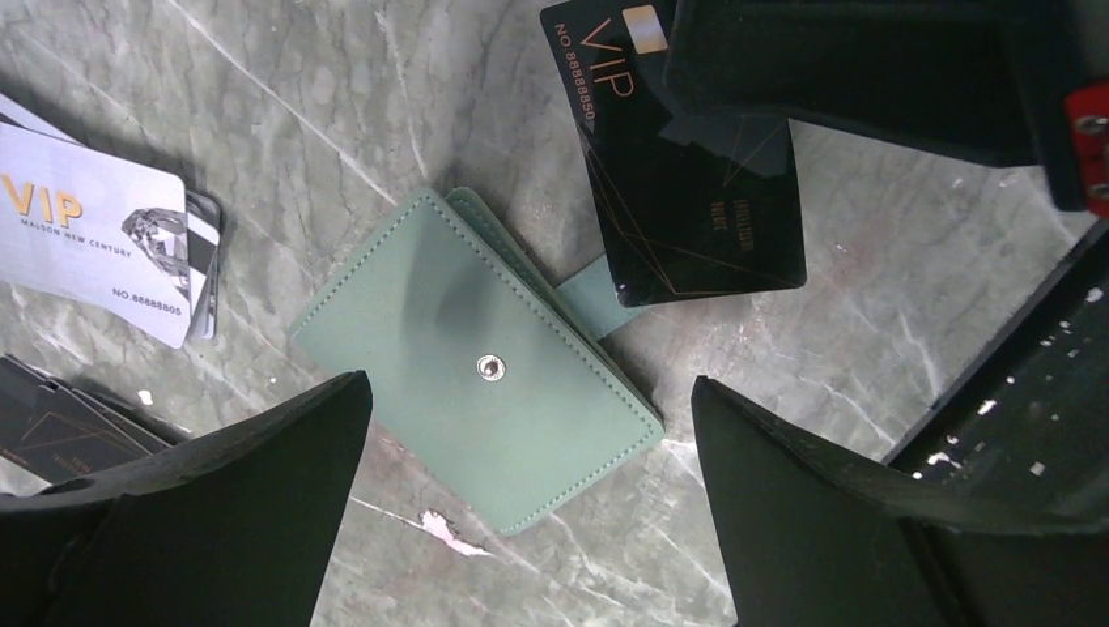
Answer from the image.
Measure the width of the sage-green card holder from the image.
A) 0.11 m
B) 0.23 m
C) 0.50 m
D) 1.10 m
A
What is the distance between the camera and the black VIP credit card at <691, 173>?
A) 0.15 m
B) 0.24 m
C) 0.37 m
A
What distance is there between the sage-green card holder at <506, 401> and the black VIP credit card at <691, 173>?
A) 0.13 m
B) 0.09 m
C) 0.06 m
B
